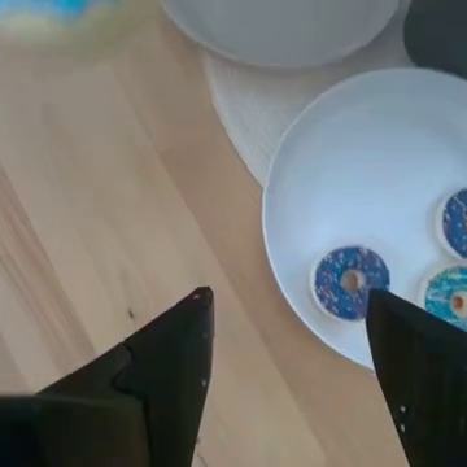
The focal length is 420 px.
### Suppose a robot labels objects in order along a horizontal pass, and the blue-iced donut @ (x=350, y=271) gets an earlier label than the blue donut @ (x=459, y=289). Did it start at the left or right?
left

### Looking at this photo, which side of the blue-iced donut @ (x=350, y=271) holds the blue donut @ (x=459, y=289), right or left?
right

